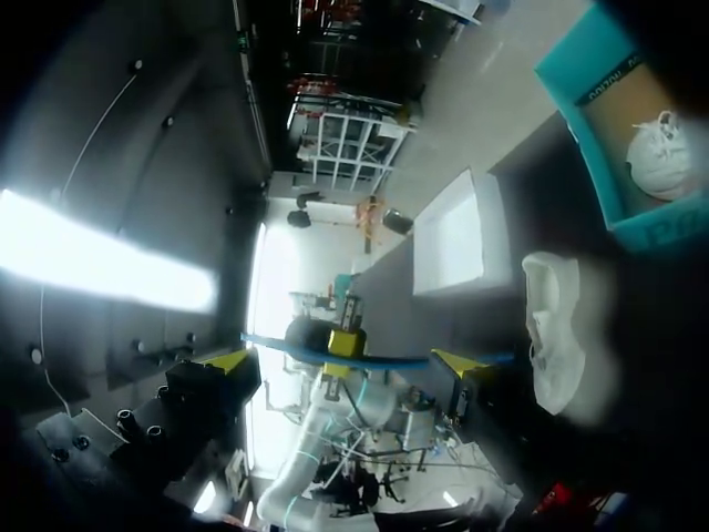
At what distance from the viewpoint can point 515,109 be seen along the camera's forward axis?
1073mm

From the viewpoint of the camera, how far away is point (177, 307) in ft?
9.837

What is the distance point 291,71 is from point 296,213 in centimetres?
320.7

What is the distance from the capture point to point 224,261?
15.035ft

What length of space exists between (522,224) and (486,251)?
117 mm

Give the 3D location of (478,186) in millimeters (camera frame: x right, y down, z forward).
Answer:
(319, -200, 480)

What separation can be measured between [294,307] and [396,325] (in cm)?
86.0

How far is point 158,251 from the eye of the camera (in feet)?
7.886

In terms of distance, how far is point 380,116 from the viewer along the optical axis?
2.925 metres

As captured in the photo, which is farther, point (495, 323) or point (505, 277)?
point (495, 323)

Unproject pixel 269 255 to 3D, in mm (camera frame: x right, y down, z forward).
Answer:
(-1656, -287, 4841)

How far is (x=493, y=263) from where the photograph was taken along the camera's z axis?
1.454 ft

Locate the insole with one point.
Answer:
(382,361)

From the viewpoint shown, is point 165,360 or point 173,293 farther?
point 173,293

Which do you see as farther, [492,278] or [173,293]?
[173,293]

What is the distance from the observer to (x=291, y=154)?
5.282 meters

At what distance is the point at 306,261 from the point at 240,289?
5.068ft

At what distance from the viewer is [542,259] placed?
10.83 inches

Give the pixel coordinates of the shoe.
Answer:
(554,333)
